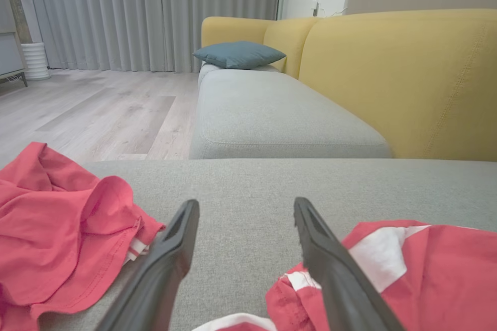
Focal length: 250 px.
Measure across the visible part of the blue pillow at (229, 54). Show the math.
True size ≈ 64.9 cm
Opposite edges: (193, 54), (285, 54)
Apparent size = 285 − 193 = 92 px
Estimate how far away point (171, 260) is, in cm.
7.5
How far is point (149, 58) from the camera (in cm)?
327.3
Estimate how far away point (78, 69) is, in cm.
317.9
